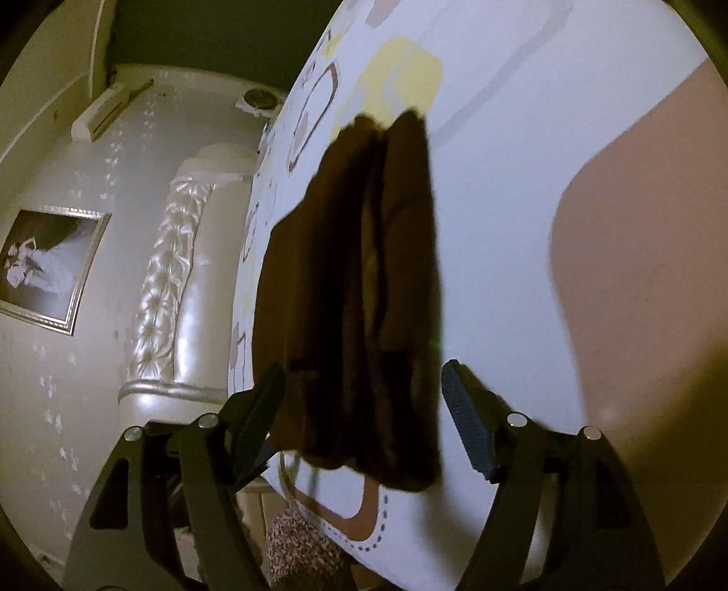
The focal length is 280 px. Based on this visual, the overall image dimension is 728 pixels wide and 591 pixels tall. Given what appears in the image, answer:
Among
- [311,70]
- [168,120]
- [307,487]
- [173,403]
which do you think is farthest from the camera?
[168,120]

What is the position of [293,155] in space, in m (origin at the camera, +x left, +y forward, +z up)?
(0.152, 0.543, 0.298)

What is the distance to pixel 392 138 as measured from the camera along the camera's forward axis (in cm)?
15.9

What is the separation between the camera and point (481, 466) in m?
0.07

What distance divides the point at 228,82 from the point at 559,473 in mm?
3358

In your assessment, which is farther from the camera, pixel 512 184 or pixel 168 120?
pixel 168 120

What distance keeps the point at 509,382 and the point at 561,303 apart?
0.108ft

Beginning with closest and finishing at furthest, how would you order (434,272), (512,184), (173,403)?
(512,184) < (434,272) < (173,403)

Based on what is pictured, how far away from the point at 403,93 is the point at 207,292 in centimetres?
126.7

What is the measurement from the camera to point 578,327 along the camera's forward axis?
0.07m

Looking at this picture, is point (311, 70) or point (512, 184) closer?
point (512, 184)

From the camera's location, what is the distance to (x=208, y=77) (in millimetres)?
1938

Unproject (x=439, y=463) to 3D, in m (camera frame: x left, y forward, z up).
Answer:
(-0.034, 0.106, -0.076)

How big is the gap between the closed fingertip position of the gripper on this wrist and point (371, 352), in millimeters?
10

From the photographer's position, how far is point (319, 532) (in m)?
0.20

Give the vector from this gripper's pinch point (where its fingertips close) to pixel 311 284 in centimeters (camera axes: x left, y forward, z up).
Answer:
(2.8, 1.6, 4.1)

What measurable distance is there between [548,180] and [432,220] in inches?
2.57

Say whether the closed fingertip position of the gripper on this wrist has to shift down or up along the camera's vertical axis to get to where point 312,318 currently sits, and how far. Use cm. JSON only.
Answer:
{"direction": "up", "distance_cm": 2.4}

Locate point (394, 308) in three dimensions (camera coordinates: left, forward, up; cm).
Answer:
(-1.4, 12.8, -0.6)

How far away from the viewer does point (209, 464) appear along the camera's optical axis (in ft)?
0.17

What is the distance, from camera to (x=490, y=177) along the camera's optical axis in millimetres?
105

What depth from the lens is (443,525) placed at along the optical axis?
0.300ft

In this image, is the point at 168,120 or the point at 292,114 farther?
the point at 168,120

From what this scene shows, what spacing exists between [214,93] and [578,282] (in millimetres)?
3356

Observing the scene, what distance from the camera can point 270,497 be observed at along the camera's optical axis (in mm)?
928

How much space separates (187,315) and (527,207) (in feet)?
4.42

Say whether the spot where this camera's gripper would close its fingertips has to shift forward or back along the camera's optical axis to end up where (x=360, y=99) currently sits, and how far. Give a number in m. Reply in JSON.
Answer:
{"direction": "forward", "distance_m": 0.131}
